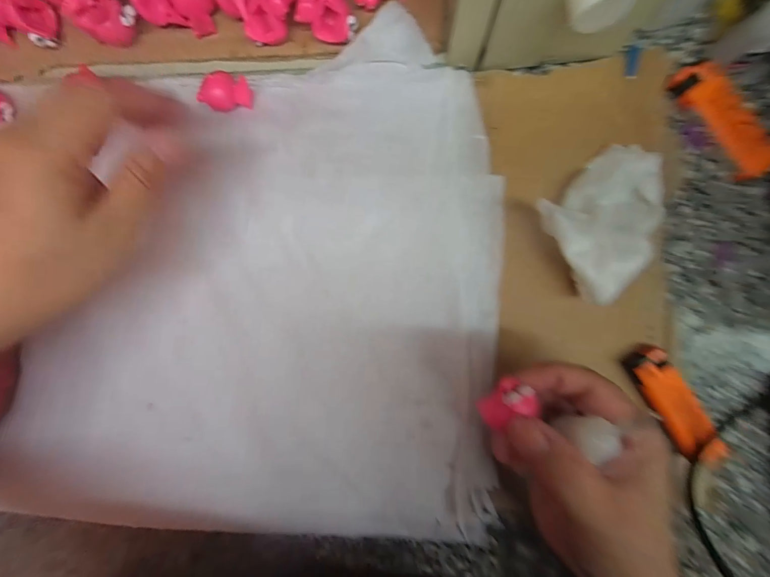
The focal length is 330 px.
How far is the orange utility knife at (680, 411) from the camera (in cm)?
21.9
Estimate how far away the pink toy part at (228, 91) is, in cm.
22.2
